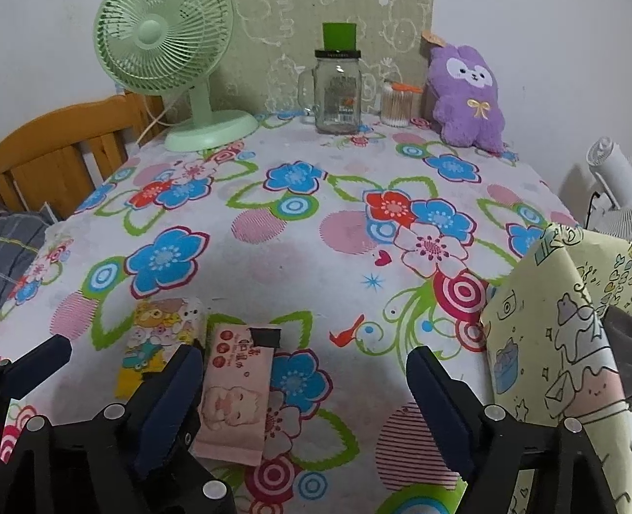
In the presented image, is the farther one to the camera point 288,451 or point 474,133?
point 474,133

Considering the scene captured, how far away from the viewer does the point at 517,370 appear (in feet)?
0.409

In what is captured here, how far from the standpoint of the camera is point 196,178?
365mm

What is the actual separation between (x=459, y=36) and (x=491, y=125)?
21.1 cm

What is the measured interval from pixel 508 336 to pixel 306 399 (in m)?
0.122

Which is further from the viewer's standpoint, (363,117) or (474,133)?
(363,117)

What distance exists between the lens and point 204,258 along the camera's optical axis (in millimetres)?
251

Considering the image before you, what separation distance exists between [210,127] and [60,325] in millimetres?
389

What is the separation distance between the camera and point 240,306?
213 millimetres

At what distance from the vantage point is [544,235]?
0.122 metres

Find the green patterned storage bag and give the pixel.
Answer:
(567, 326)

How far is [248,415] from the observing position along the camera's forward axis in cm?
14.5

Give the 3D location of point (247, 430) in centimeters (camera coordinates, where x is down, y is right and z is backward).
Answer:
(9.1, -3.6, -13.9)

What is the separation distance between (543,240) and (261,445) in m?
0.179

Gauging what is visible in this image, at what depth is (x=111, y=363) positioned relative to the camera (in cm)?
17.3

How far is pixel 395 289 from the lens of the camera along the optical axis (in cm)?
22.2

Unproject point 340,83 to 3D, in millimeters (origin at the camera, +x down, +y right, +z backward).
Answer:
(-260, 39, -402)

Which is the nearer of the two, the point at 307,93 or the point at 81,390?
the point at 81,390
